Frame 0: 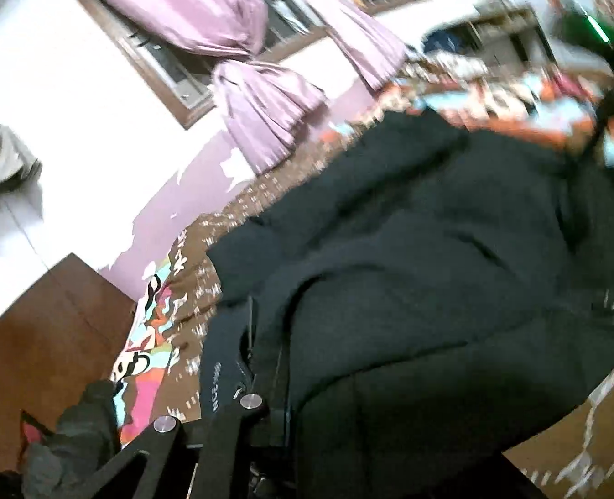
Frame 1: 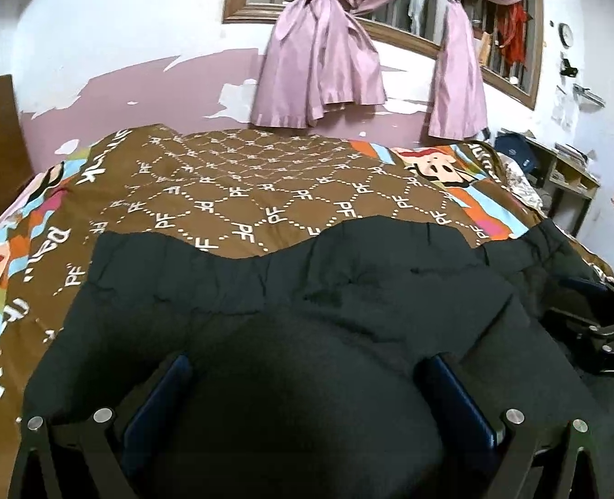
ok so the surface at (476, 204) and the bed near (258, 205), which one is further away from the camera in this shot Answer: the surface at (476, 204)
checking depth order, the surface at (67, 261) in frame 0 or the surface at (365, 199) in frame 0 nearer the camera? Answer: the surface at (365, 199) in frame 0
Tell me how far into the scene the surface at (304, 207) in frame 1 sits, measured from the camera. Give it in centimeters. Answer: 41.7 cm
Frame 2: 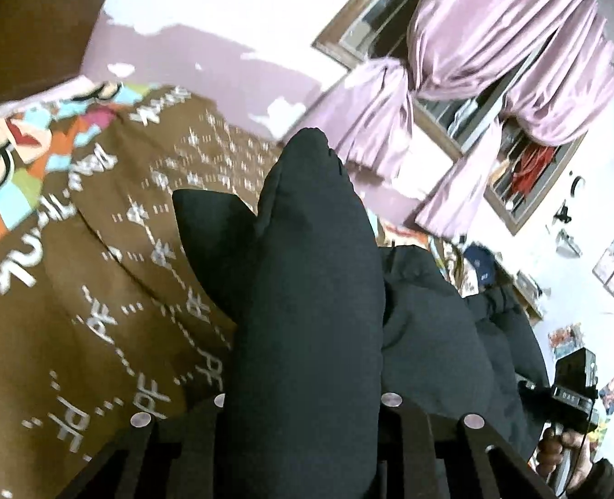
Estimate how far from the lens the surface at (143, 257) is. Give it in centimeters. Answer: 26.7 cm
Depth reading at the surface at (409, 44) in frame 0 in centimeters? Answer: 121.5 cm
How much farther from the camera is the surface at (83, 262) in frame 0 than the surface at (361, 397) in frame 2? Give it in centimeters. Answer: 104.8 cm
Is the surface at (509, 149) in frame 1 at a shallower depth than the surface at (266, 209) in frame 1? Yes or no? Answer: no
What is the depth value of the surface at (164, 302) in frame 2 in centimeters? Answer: 23.7 cm
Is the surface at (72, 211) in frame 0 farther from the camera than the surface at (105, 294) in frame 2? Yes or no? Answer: yes
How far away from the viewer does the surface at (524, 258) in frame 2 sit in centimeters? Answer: 173.2 cm
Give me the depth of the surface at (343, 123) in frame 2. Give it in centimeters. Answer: 100.0 cm
